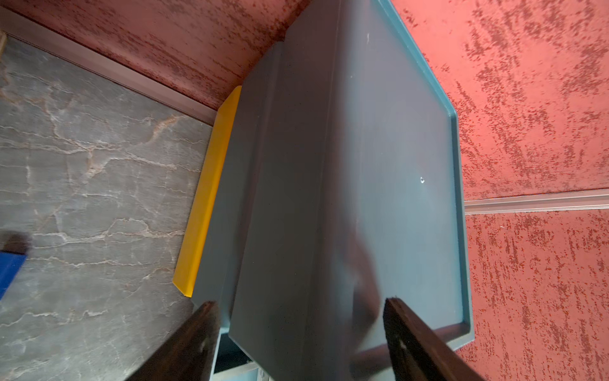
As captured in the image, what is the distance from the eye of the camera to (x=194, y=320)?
0.261 ft

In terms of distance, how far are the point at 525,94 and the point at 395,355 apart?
0.286 meters

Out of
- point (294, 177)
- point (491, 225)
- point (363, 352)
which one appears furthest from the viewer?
point (491, 225)

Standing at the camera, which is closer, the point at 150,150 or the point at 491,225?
the point at 150,150

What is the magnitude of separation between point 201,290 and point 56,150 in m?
0.179

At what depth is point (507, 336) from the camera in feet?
1.678

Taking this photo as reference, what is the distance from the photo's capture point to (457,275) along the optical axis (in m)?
0.176

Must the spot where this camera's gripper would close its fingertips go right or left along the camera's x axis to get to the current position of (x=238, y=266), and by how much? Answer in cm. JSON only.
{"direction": "left", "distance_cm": 3.8}

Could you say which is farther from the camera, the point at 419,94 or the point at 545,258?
the point at 545,258

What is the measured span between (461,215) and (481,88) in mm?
132

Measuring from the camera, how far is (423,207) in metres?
0.146

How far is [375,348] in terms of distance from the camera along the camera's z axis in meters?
0.088

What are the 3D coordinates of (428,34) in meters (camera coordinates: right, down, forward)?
(0.104, -0.119, 0.175)

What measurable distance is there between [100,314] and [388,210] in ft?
0.863

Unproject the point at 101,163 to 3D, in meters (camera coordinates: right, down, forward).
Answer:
(-0.196, -0.024, 0.208)

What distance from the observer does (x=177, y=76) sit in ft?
0.847

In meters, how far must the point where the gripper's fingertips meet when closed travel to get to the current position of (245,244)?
0.051

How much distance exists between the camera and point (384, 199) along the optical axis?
111 millimetres

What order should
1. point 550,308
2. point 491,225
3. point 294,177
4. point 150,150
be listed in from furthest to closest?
point 491,225 → point 550,308 → point 150,150 → point 294,177

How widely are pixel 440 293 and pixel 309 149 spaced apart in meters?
0.134

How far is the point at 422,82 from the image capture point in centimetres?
17.3

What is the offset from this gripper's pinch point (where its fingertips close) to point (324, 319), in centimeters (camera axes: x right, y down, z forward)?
(0.8, -0.7, -2.0)

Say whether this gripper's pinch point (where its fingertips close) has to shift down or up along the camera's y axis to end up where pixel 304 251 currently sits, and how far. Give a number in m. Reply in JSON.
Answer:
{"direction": "up", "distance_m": 0.026}

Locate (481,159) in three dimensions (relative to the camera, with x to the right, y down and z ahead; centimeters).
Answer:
(31.2, -4.8, 37.1)

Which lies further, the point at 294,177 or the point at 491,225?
the point at 491,225

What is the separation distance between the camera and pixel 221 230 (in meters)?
0.161

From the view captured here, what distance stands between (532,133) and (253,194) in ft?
1.235
